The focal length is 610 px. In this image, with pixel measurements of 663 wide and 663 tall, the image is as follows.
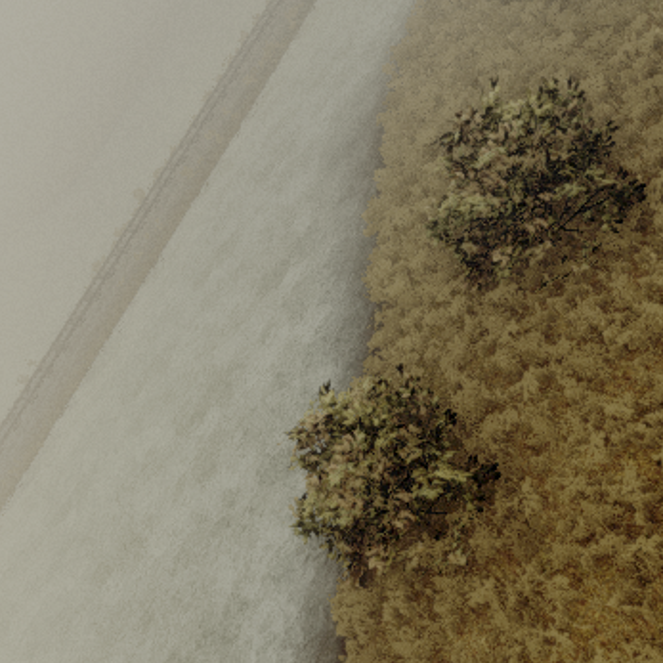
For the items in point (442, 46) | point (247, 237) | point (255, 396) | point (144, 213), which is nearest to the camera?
point (255, 396)

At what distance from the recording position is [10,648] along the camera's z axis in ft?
60.5

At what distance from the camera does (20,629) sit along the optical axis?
1868 centimetres

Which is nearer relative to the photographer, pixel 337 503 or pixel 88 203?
pixel 337 503

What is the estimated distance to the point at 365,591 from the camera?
10.3 m

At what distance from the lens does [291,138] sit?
80.7ft

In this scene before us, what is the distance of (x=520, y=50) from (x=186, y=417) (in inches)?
536

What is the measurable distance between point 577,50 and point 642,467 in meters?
9.90

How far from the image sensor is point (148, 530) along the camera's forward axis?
54.9 ft

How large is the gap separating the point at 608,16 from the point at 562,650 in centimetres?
1244

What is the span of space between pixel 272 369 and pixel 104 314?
14043 mm

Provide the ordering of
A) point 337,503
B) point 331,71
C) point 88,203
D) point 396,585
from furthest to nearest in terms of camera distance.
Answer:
1. point 88,203
2. point 331,71
3. point 396,585
4. point 337,503

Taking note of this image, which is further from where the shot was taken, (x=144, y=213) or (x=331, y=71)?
(x=144, y=213)

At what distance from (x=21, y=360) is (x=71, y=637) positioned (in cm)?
2425

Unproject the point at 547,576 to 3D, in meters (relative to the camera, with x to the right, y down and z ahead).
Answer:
(2.87, 3.35, 8.98)

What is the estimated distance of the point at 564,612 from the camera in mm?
8529

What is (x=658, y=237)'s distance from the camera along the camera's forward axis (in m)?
10.5

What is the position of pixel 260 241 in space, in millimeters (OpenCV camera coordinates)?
(-2636, -3202, 21473)

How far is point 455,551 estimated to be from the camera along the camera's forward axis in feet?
32.5

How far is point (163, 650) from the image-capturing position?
1369 cm

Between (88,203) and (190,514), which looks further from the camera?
(88,203)

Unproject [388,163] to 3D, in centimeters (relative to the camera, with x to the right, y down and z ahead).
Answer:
(147, -475, 1753)
